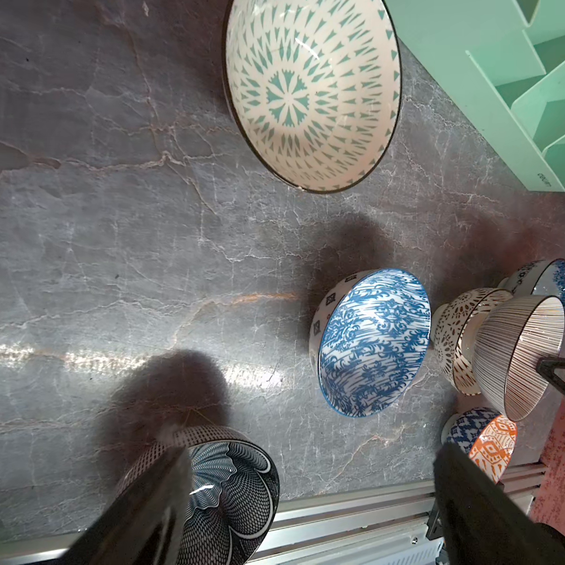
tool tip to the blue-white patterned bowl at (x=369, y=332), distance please Around 0.217 m to the blue-white patterned bowl at (x=369, y=332).
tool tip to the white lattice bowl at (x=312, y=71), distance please Around 0.228 m to the white lattice bowl at (x=312, y=71).
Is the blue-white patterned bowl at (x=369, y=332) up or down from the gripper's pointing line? For pointing at the blue-white patterned bowl at (x=369, y=332), the required vertical shift in the end effector's frame is down.
